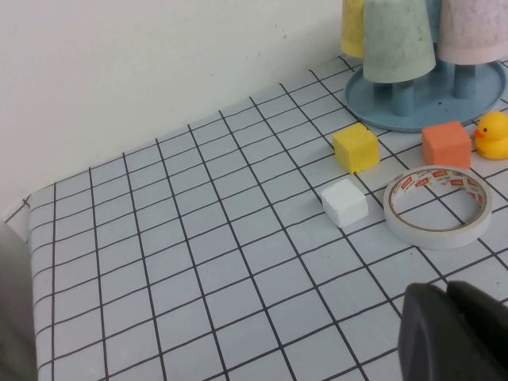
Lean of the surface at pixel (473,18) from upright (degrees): 3°
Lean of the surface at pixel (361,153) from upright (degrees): 0°
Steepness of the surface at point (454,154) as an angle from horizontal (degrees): 88°
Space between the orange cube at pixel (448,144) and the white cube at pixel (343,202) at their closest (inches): 3 inches
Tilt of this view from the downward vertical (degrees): 50°
